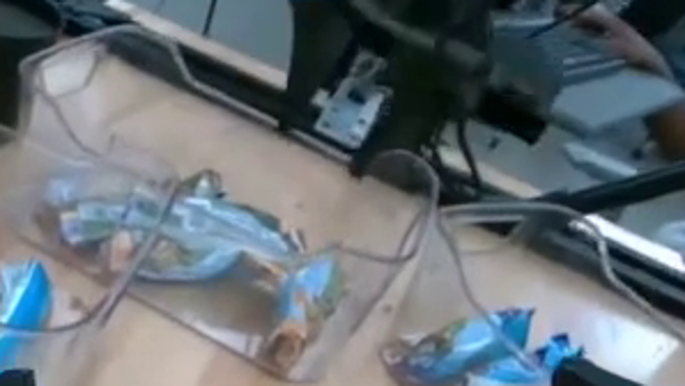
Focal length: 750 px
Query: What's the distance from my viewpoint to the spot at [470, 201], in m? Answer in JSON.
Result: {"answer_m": 0.792}
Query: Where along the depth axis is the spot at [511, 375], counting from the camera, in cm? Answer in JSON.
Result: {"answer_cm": 49.7}
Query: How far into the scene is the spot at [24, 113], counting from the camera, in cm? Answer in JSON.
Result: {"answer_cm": 49.2}
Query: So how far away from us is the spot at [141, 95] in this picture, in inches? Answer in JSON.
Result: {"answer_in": 28.4}
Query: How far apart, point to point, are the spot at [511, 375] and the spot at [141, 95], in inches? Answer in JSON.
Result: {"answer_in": 17.2}
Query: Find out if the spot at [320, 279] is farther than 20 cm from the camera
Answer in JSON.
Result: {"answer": true}
